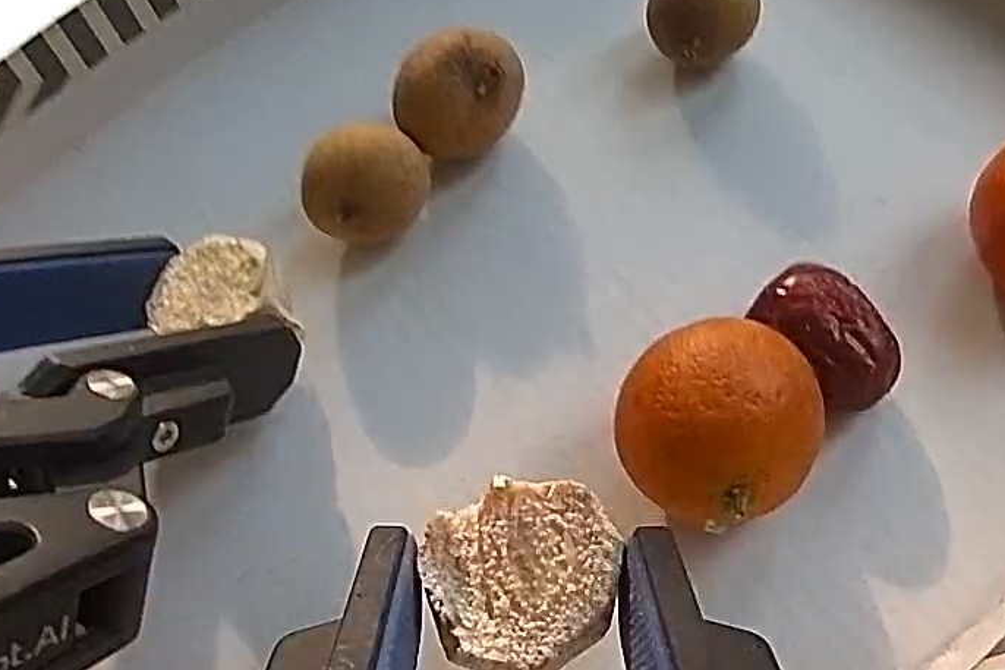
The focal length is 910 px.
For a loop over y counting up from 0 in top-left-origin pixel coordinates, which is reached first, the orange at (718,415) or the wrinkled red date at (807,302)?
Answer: the wrinkled red date
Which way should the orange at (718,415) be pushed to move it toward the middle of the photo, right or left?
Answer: left
